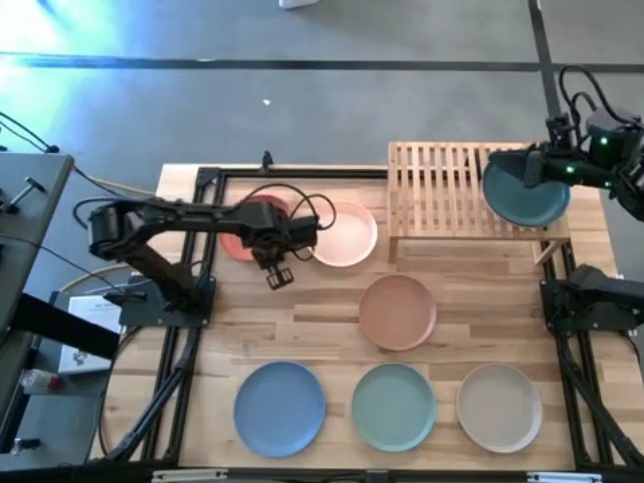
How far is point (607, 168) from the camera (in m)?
0.665
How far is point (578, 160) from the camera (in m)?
0.683
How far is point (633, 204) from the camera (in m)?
0.635
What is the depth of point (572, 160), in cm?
68.6
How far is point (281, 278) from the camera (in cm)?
94.7
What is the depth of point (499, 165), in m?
0.745
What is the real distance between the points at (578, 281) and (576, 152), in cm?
33.7
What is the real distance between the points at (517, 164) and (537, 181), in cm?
8.0
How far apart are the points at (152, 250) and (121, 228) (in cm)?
12.5
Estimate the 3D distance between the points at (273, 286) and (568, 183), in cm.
62.0
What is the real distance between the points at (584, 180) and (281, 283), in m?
0.629
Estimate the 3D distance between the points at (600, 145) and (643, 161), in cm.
9.5
